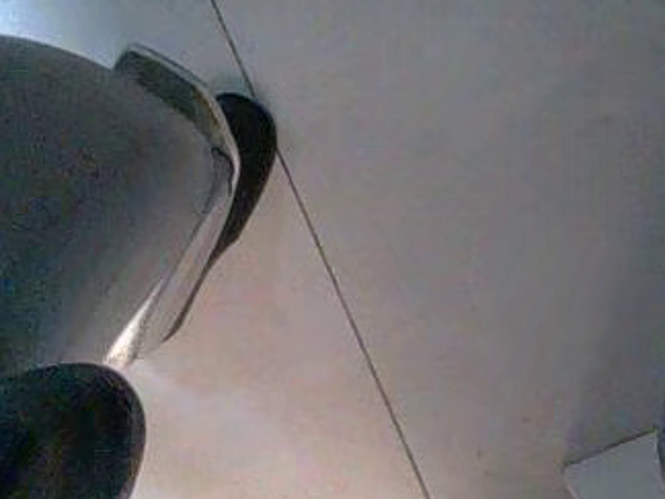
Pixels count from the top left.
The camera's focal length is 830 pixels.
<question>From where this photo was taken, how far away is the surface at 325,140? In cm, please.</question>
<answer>~60.2cm.</answer>
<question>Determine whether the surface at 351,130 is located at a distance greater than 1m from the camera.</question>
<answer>No.</answer>
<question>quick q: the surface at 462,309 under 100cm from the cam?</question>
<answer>Yes.</answer>
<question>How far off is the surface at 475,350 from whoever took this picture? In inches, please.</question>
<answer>~25.2in.</answer>
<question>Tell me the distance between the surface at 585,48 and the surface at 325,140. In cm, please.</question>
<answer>~19.0cm.</answer>
